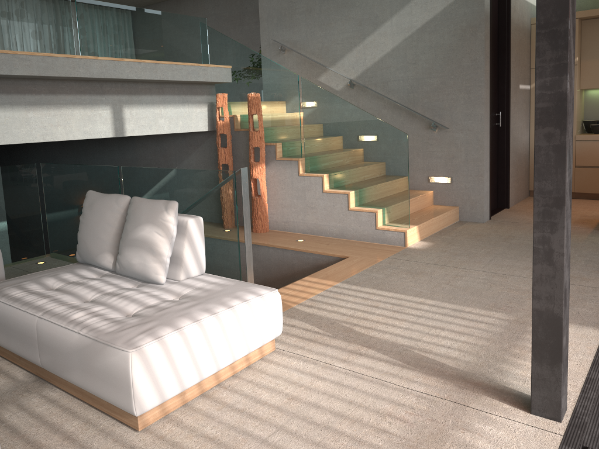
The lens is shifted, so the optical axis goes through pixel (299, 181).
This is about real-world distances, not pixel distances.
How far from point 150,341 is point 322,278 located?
2.19 meters

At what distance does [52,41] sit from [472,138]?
4525 mm

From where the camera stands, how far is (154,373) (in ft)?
7.32

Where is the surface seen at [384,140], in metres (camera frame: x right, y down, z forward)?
(0.86, -0.41, 5.21)

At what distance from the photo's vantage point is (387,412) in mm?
2320

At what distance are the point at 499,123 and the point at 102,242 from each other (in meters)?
5.22

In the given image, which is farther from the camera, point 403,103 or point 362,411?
point 403,103

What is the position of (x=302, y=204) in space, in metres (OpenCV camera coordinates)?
(0.04, 0.26, 5.84)

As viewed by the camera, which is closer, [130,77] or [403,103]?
[130,77]

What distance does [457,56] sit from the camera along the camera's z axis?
5.99m

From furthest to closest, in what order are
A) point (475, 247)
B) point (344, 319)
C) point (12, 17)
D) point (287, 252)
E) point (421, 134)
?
1. point (421, 134)
2. point (287, 252)
3. point (475, 247)
4. point (12, 17)
5. point (344, 319)

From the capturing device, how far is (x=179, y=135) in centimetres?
697

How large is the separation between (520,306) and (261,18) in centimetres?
570

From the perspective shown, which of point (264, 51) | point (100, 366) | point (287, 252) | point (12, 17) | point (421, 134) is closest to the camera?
point (100, 366)

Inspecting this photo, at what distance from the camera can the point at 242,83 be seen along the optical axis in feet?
20.6

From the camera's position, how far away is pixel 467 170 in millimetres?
6087

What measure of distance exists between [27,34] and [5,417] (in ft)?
11.0

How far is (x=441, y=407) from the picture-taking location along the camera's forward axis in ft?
7.68

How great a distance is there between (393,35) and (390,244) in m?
2.75

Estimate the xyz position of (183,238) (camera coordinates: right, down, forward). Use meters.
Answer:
(-0.70, 0.35, 3.14)

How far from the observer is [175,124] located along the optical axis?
5.97m

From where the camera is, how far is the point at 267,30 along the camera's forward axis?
7624 millimetres
